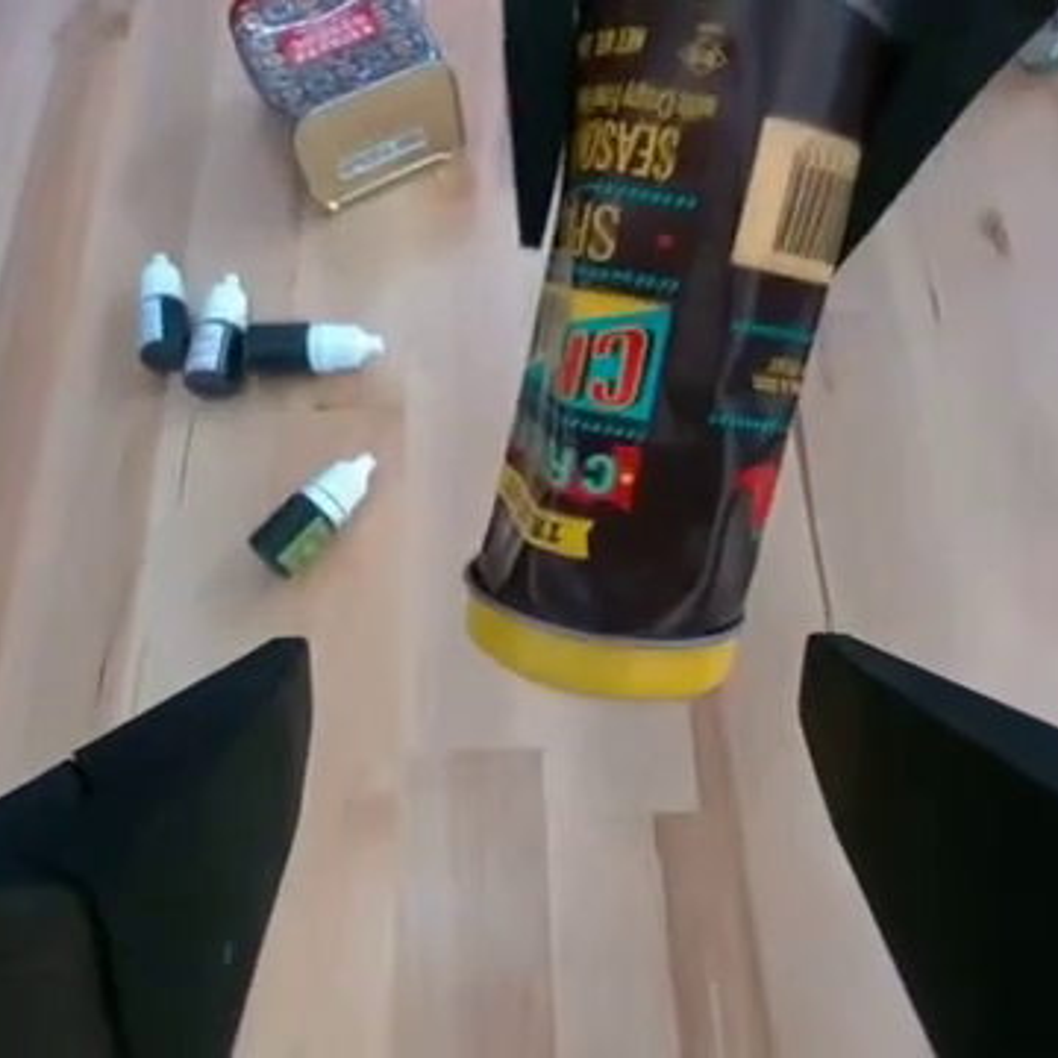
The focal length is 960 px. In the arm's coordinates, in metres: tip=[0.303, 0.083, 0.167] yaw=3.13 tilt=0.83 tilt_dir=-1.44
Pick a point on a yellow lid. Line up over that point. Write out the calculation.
Yellow lid: pixel (574, 662)
Spot straight below the gripper: (630, 871)
Gap right in the picture ≈ -0.003 m
Gap up in the picture ≈ 0.016 m
Picture right, in the arm's axes = (cos(yaw), sin(yaw)) = (cos(3.13), sin(3.13)) = (-1.000, 0.012)
Picture up, in the arm's axes = (-sin(yaw), cos(yaw)) = (-0.012, -1.000)
Move = gap right · picture right + gap up · picture up = -0.003 · (-1.000, 0.012) + 0.016 · (-0.012, -1.000) = (0.003, -0.016) m
New position = tip + move = (0.303, 0.083) + (0.003, -0.016) = (0.306, 0.067) m
Distance to move = √(0.003² + (-0.016)²) = 0.016 m
Lined up to begin with (within 0.02 m)? 0.016 < 0.02, so yes
